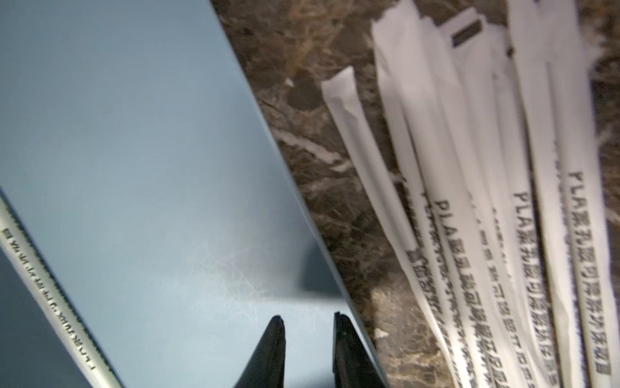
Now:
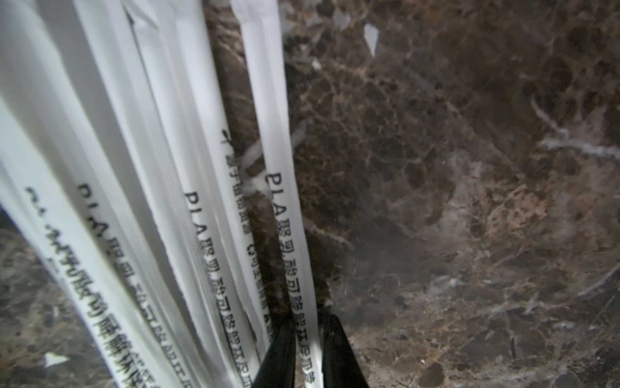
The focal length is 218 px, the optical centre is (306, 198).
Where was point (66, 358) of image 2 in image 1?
[391, 331]
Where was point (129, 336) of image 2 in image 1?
[462, 311]
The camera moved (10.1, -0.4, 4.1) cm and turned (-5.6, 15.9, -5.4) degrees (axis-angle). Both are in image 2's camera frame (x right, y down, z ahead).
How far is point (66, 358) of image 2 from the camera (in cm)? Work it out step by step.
In image 1: (391, 331)
Lens distortion: small, but non-square pixels can throw off triangulation
Estimated depth ≈ 8.6 cm
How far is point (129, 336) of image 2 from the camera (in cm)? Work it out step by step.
In image 1: (462, 311)
Lens distortion: small, but non-square pixels can throw off triangulation
Estimated depth ≈ 7.8 cm
